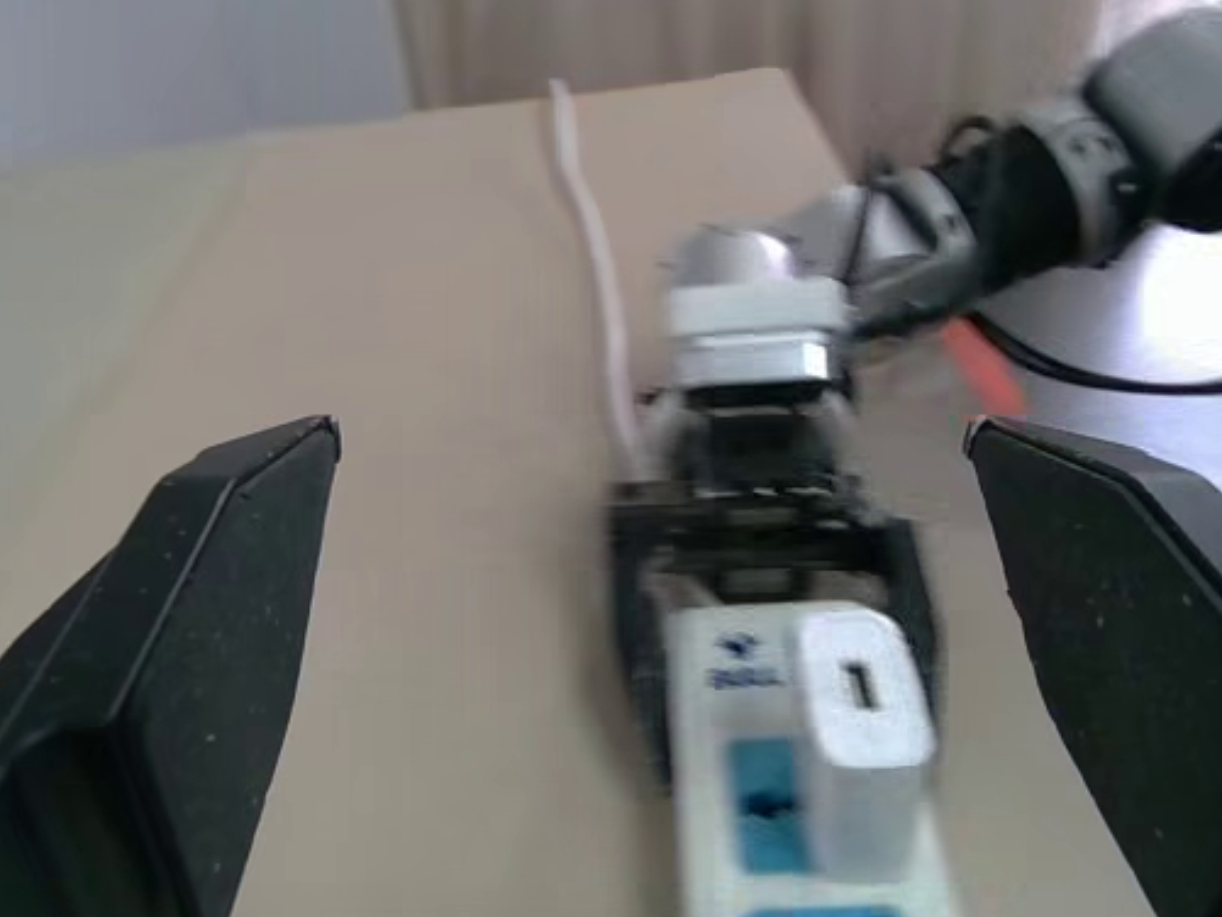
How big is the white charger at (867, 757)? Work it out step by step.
Physical span ~ 5.8 cm
Opposite edges: (858, 609), (876, 882)
Apparent span = sqrt((876 - 858)**2 + (882 - 609)**2) = 274 px
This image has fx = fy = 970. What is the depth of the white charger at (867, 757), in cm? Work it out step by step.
Distance from the camera = focal length * physical span / apparent span = 970 * 5.8 / 274 = 20.5 cm
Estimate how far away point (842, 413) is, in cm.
30.5
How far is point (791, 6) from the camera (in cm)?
131.6
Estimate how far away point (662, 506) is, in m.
0.295
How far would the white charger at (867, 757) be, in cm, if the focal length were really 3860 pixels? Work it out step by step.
Distance from the camera = focal length * physical span / apparent span = 3860 * 5.8 / 274 = 81.7 cm
